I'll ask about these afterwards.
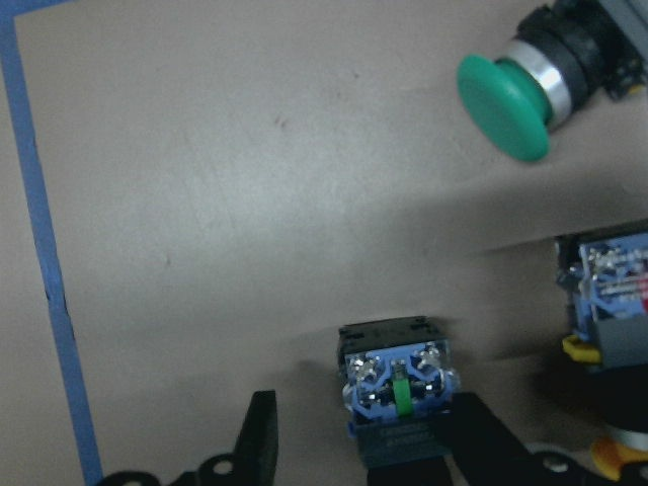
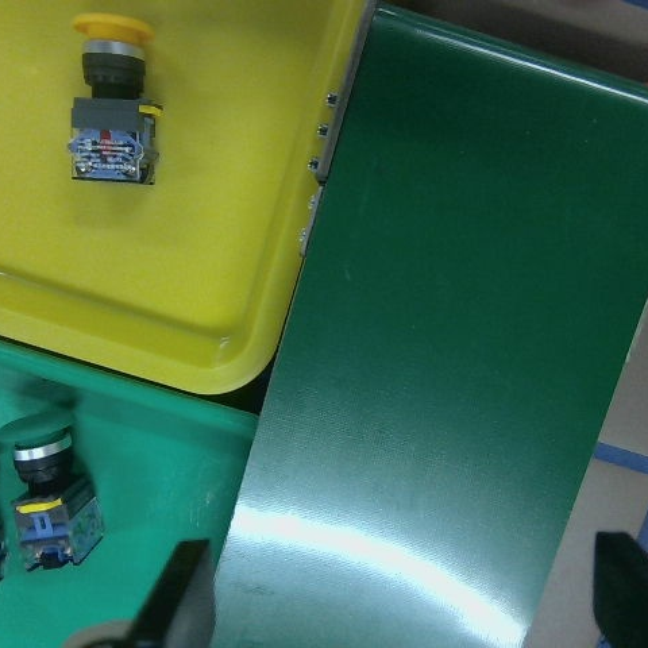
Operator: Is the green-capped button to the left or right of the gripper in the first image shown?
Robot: Right.
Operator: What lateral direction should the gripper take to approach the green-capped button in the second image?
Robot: Left.
